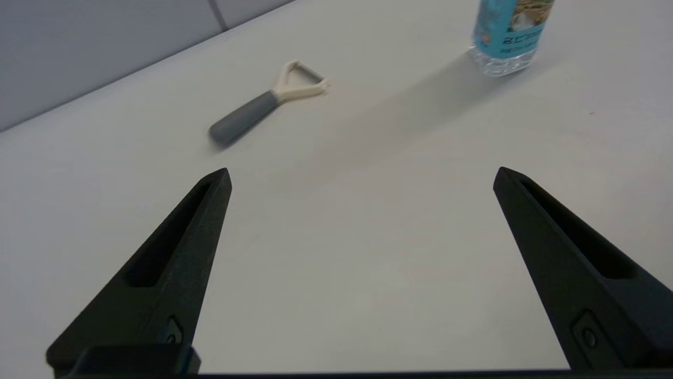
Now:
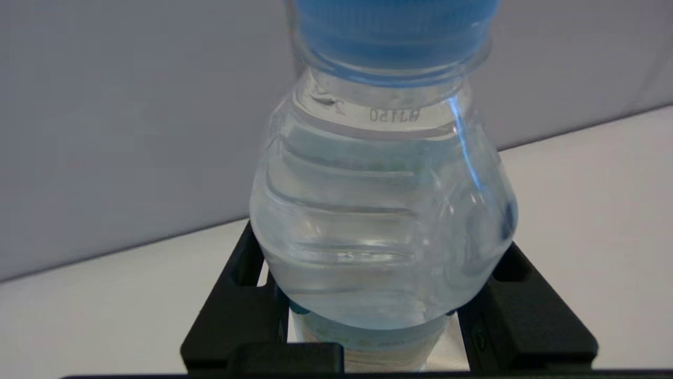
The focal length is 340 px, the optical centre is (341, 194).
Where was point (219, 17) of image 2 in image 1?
out of view
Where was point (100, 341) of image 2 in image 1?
[92, 135]
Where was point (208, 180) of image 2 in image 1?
[130, 19]
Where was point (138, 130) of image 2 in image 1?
out of view
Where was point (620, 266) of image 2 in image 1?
[424, 24]
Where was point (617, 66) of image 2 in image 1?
out of view
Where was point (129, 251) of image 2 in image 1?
[93, 89]
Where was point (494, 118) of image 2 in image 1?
out of view
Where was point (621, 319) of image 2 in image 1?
[414, 51]
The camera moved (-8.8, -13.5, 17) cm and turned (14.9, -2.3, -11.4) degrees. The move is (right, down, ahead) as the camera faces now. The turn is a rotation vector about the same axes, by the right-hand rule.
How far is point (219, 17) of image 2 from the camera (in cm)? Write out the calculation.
In image 1: out of view, so can't triangulate
Depth ~ 22.3 cm
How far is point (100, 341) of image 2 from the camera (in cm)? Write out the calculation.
In image 1: (92, 135)
Lens distortion: small
Without the rotation = (92, 135) rotated by (-14.9, 2.3, 11.4) degrees = (126, 180)
Disparity in y = 180 - 341 = -161 px
Pixels from centre = 180 - 194 = -14 px
Depth = (focal length * move down - pixels from centre * move ahead) / disparity = (340 * (-13.5) - (-14) * 17) / (-161) = (-4590 - (-238)) / (-161) = -4352 / (-161) = 27.0 cm
